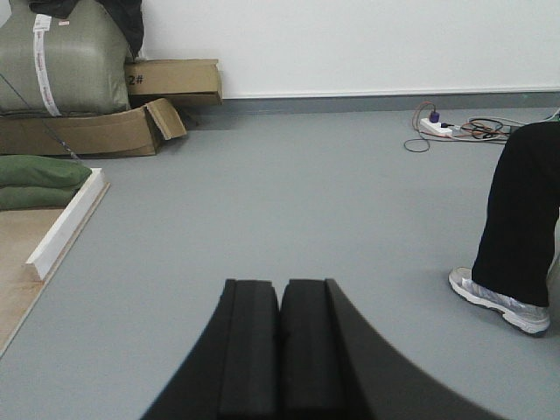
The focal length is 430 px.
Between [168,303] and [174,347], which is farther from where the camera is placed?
[168,303]

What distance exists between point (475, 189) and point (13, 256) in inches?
73.43

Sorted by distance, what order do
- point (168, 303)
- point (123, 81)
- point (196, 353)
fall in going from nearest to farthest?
1. point (196, 353)
2. point (168, 303)
3. point (123, 81)

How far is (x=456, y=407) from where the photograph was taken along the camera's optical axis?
77mm

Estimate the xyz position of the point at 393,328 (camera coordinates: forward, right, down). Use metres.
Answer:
(1.264, 0.331, 0.390)

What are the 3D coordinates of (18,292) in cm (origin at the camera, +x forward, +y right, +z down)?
(140.0, -83.5, 31.5)

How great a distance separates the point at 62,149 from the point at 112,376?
1.46 meters

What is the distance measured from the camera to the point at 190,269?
1502 millimetres

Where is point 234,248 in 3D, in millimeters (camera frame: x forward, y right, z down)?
(1596, -163, 200)

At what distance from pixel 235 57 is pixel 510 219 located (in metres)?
1.85

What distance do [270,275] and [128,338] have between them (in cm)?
47.6

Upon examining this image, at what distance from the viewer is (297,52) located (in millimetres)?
2538

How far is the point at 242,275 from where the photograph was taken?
1451 millimetres

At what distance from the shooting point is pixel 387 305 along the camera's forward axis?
134.1 cm

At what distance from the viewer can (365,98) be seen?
8.856 feet

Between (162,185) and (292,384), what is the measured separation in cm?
199.8

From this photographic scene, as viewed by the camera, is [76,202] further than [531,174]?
Yes

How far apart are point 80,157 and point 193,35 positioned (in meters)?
0.93

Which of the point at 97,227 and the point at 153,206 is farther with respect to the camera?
the point at 153,206

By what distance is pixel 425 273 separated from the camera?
1461 millimetres

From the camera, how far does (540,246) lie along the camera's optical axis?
1.17 metres

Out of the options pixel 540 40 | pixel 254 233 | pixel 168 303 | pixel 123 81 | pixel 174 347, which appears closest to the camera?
pixel 174 347

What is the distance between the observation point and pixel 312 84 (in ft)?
8.70
